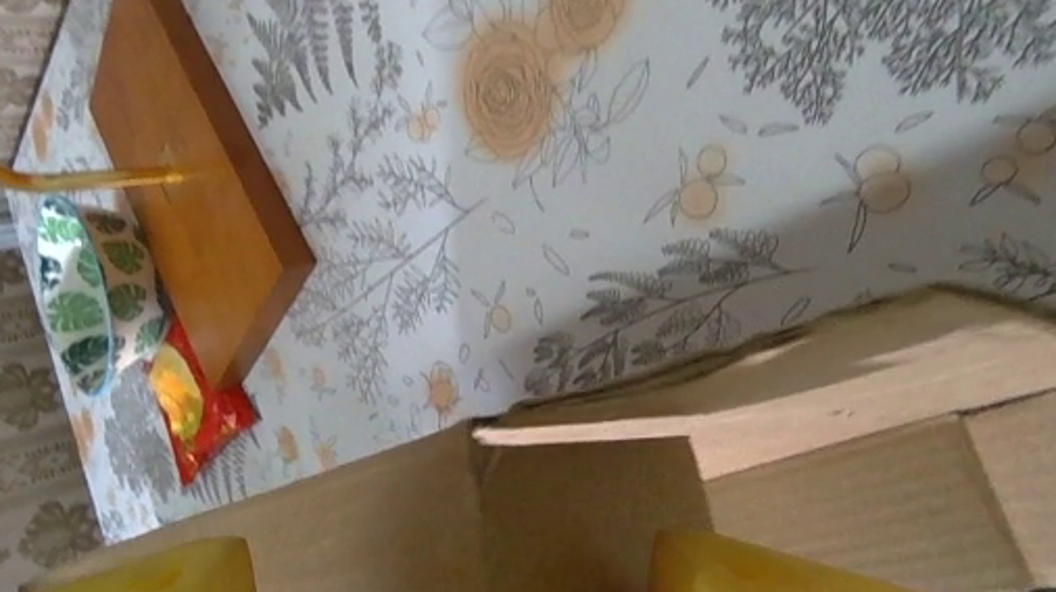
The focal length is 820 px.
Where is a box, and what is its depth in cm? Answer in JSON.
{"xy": [451, 580], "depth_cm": 8.8}
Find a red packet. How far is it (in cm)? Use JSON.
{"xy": [201, 417], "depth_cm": 46.4}
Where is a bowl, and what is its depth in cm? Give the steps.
Pixel: (124, 334)
Edges: (89, 210), (114, 377)
Apparent span = sqrt((114 - 89)^2 + (377 - 210)^2) = 169 px
True span: about 9.5 cm
Distance = focal length * true span / apparent span = 820 * 9.5 / 169 = 46.1 cm
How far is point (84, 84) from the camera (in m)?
0.564
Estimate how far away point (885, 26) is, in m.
0.177
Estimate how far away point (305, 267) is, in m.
0.369
